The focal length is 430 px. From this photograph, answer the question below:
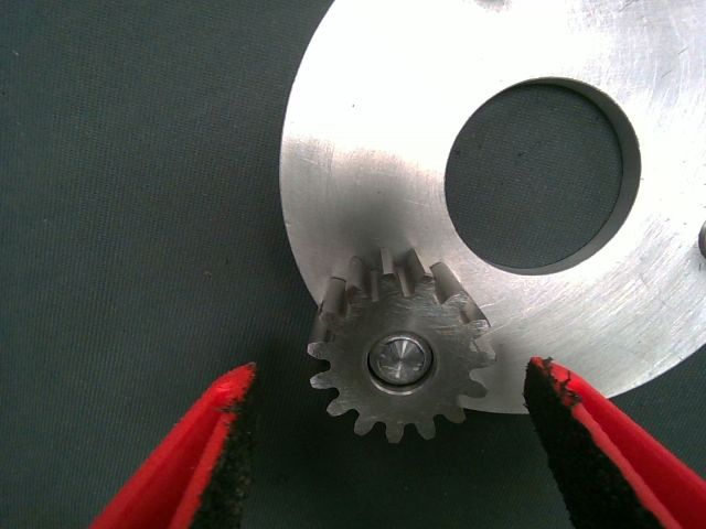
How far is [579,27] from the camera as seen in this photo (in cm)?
10.1

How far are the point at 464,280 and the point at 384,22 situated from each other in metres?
0.069

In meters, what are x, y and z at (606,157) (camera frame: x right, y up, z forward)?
(0.068, 0.031, 0.114)

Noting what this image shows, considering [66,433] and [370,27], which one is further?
[66,433]

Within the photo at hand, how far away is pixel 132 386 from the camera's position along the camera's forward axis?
0.136 metres

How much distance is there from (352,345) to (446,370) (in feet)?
0.072

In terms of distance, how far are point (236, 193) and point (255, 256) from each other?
0.018 metres

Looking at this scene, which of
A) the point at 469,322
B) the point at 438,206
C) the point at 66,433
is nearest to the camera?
the point at 469,322

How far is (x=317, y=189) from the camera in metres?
0.114

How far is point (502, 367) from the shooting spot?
12.5cm

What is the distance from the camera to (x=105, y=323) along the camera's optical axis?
131 mm

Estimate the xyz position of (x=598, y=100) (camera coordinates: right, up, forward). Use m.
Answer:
(0.062, 0.044, 0.109)

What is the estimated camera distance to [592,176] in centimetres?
11.6

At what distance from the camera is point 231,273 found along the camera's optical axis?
12.5 centimetres

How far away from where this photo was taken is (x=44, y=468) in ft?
0.474

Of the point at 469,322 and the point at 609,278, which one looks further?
the point at 609,278

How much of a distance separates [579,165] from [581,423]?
0.238 feet

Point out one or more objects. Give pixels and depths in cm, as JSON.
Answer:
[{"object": "disc", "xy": [364, 165], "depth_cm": 11.2}, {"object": "carrier pin", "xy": [399, 359], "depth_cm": 9.7}]
